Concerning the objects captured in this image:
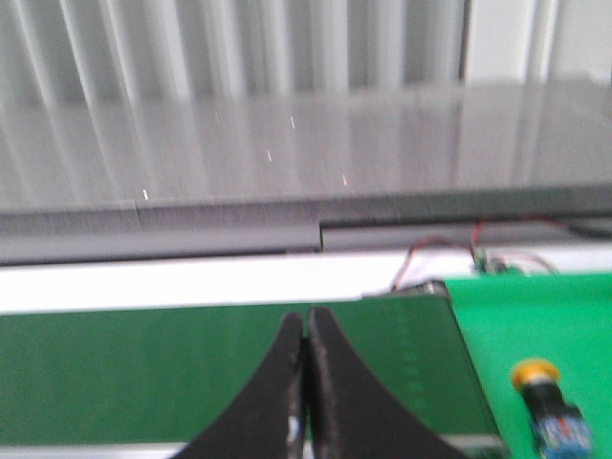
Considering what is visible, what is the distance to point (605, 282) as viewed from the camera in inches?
19.30

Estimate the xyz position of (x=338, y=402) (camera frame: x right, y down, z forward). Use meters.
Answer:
(0.006, 0.029, 0.074)

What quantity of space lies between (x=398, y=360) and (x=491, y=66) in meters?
0.846

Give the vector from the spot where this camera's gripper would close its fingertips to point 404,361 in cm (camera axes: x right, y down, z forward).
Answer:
(7.4, 7.6, 24.1)

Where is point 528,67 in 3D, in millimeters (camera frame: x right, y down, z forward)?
(479, -320, 1009)

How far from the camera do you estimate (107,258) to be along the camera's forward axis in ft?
2.113

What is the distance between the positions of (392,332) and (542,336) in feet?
0.578

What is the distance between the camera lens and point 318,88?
1.042 m

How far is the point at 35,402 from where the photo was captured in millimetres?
348

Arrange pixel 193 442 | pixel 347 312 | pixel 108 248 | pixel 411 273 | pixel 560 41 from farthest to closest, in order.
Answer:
pixel 560 41 → pixel 108 248 → pixel 411 273 → pixel 347 312 → pixel 193 442

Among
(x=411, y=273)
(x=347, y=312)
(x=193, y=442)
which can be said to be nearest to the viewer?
(x=193, y=442)

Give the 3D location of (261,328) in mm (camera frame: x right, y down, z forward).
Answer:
(-35, 94, 402)

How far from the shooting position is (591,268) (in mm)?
554

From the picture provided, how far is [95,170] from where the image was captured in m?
0.716

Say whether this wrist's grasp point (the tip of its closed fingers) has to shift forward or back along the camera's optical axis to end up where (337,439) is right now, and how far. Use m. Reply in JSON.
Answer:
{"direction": "back", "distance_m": 0.052}

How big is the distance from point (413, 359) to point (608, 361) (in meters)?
0.203

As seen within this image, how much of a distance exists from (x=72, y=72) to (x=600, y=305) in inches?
42.09

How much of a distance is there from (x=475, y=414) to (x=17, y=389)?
33.3 centimetres

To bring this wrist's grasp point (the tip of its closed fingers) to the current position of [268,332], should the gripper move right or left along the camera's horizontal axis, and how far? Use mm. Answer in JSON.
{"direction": "left", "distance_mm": 32}

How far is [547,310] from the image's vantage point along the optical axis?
1.611 ft

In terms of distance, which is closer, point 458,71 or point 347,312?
point 347,312

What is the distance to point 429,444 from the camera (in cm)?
6.2

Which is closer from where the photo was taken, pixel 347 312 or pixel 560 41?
pixel 347 312

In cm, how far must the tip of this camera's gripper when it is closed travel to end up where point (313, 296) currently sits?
43.4

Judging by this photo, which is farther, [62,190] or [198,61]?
[198,61]

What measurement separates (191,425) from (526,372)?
0.267 m

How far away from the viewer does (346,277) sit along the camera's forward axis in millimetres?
575
